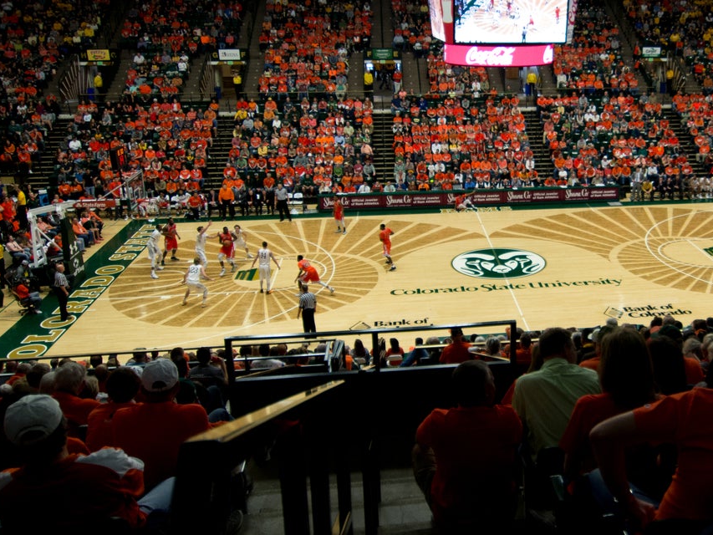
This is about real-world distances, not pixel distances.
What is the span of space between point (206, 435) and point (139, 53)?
37.9 m

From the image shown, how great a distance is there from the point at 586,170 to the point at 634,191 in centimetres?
185

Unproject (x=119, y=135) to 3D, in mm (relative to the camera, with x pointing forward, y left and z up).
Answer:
(32227, 8317, 4773)

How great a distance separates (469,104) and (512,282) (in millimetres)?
16169

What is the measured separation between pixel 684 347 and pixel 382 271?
13.1 metres

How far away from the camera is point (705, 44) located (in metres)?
37.4

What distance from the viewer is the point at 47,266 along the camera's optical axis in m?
20.3

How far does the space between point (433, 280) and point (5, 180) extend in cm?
1835

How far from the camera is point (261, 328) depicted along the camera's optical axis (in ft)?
56.6

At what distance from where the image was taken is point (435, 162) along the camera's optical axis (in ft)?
98.0

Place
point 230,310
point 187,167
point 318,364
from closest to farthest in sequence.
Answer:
1. point 318,364
2. point 230,310
3. point 187,167

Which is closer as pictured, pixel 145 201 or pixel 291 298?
pixel 291 298

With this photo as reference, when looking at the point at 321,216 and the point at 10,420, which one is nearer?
the point at 10,420

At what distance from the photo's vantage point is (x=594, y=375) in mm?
4472

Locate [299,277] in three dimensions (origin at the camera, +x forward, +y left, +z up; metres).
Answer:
(17.41, 1.08, -0.20)

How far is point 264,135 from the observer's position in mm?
32011

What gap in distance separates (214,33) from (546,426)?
37.2m

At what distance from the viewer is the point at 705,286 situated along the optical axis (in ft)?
59.1

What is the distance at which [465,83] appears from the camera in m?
35.7

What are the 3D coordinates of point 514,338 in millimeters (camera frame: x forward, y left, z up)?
(6780, -1316, -588)

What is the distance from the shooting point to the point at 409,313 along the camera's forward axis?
17402 mm

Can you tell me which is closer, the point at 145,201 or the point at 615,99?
the point at 145,201

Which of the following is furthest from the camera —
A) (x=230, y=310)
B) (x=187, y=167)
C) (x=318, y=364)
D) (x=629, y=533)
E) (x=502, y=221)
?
(x=187, y=167)
